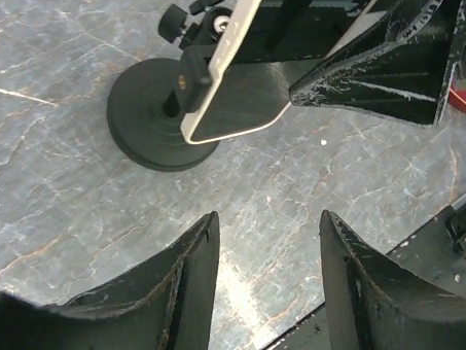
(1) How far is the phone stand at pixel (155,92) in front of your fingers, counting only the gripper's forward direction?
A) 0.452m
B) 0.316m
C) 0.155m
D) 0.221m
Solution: D
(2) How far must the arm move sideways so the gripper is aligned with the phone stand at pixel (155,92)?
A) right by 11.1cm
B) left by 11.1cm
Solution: B
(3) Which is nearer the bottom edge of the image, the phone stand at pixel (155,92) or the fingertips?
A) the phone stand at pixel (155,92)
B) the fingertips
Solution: B
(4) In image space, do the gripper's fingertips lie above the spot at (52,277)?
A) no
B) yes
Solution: B
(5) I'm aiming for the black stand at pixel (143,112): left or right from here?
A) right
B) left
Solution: B
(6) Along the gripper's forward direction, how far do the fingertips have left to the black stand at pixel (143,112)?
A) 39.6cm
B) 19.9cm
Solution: B
